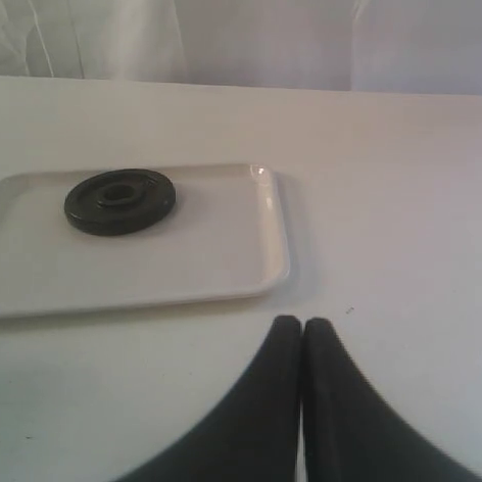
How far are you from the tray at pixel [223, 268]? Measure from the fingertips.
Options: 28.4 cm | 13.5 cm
28.4 cm
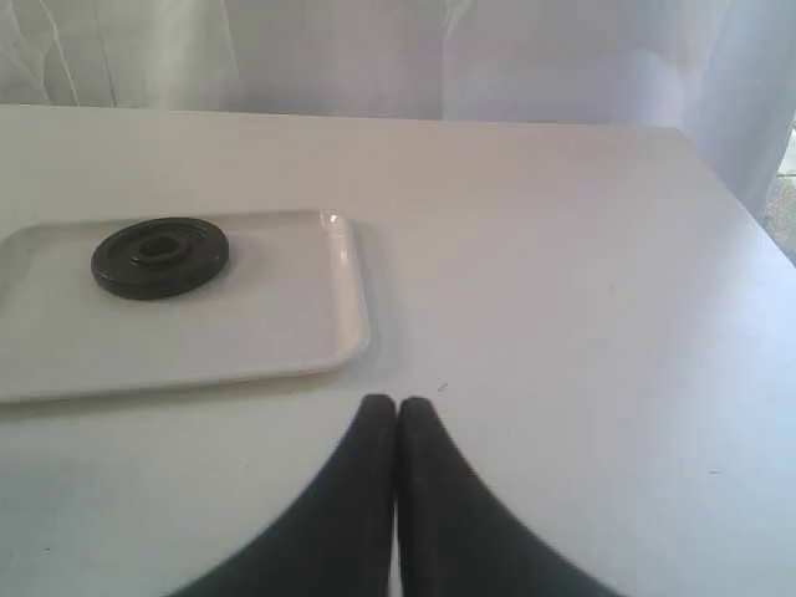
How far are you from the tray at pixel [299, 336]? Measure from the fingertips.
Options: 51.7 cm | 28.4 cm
28.4 cm
